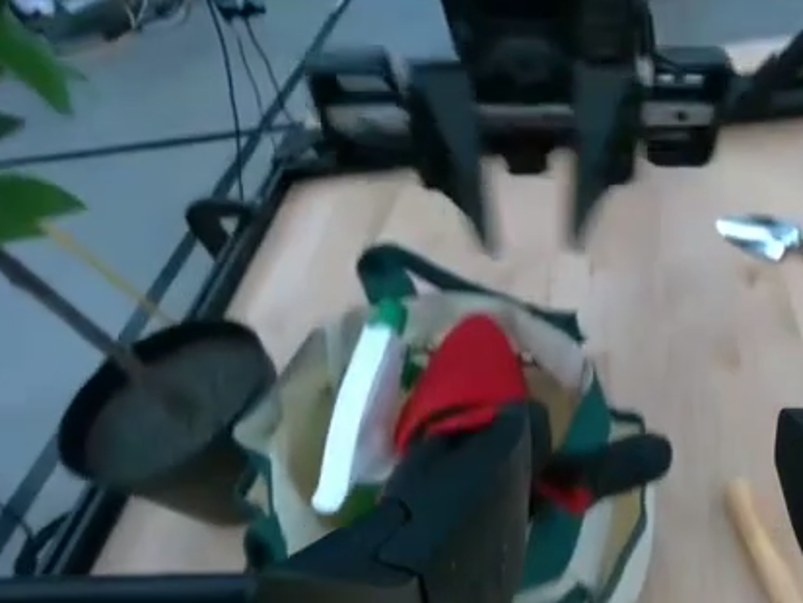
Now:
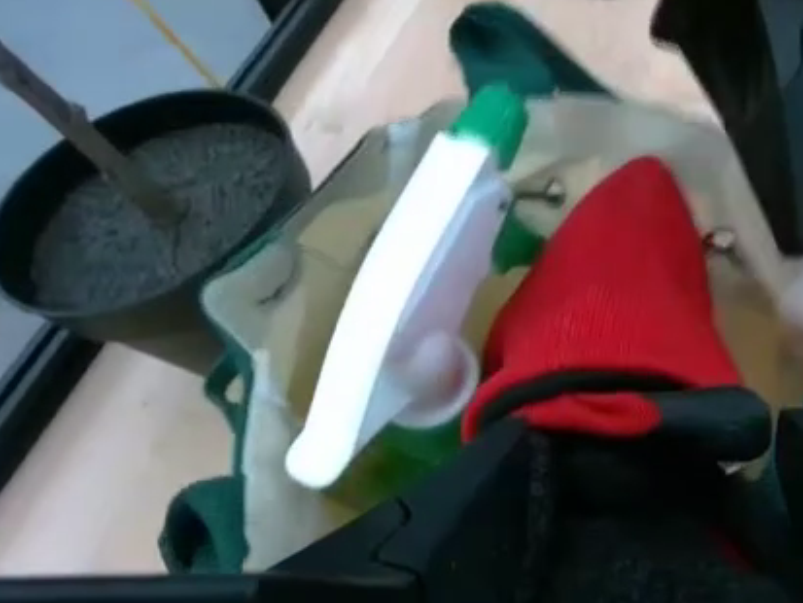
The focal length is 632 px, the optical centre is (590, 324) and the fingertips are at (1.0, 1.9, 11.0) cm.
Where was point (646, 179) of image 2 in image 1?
[478, 324]
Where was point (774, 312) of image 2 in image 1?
[561, 386]
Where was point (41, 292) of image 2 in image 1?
[98, 470]
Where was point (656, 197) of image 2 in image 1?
[485, 332]
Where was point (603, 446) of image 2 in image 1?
[472, 432]
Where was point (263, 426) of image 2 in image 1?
[283, 488]
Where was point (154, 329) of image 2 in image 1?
[179, 483]
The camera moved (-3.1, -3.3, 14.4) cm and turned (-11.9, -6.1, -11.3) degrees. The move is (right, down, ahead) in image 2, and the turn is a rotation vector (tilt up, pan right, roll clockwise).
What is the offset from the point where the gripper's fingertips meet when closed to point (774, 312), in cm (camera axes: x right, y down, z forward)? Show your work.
Same point in image 1: (561, 386)
Lens distortion: small
With the camera's turn undone = (561, 386) rotated by (11.9, 6.1, 11.3) degrees = (630, 255)
Parallax in x = 630 - 774 = -144 px
Pixels from centre = 630 - 590 = 40 px
Depth = (focal length · move right - pixels from centre · move ahead) / parallax = (632 · (-3.1) - 40 · 14.4) / (-144) = (-1959.2 - 576) / (-144) = -2535.2 / (-144) = 17.6 cm
Right of the camera = (x - centre x) · depth / focal length = (774 - 590) · 17.6 / 632 = 5.1 cm
Down from the camera = (y - centre y) · depth / focal length = (312 - 324) · 17.6 / 632 = -0.3 cm
From the fingertips = (right, down, depth) - fingertips = (5.1, -0.3, 17.6) - (1.0, 1.9, 11.0) = (4.1, -2.2, 6.6) cm
Would closing now pinch that exact spot? no
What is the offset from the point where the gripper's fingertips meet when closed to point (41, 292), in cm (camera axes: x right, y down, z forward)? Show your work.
Same point in image 1: (98, 470)
Lens distortion: small
With the camera's turn undone = (98, 470) rotated by (11.9, 6.1, 11.3) degrees = (197, 247)
Parallax in x = 197 - 41 = 156 px
Pixels from centre = 197 - 590 = -393 px
Depth = (focal length · move right - pixels from centre · move ahead) / parallax = (632 · (-3.1) - (-393) · 14.4) / 156 = (-1959.2 - (-5659.2)) / 156 = 3700 / 156 = 23.7 cm
Right of the camera ≈ -20.9 cm
Down from the camera ≈ -1.2 cm
From the fingertips = (right, down, depth) - fingertips = (-20.9, -1.2, 23.7) - (1.0, 1.9, 11.0) = (-21.9, -3.1, 12.7) cm
Would closing now pinch that exact spot? no
